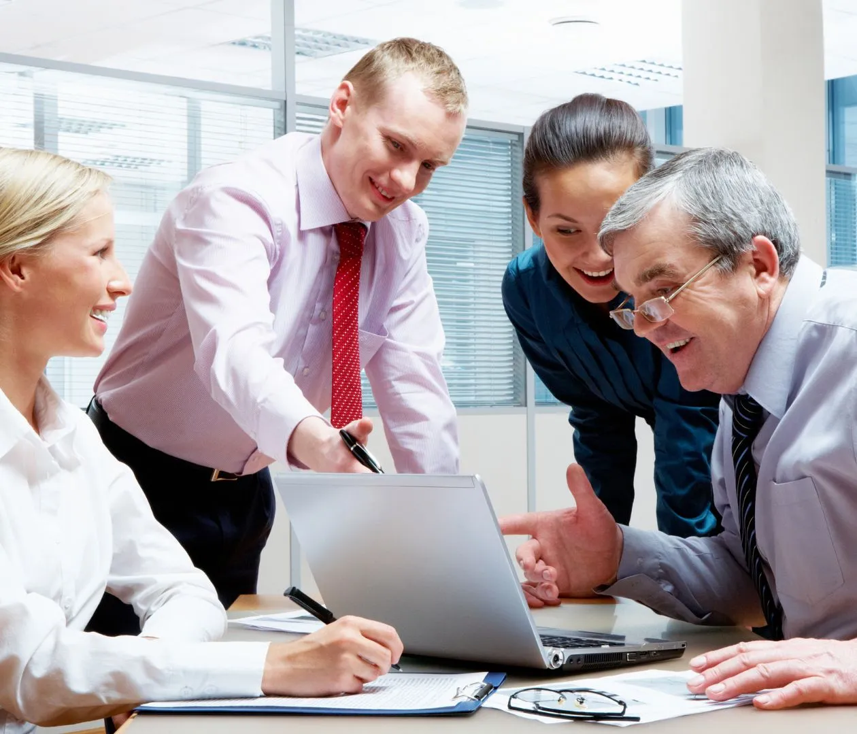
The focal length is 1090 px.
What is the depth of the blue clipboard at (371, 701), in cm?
107.6
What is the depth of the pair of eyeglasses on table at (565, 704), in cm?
108.1
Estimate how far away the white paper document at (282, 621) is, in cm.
160.6
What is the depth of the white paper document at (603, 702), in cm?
113.1
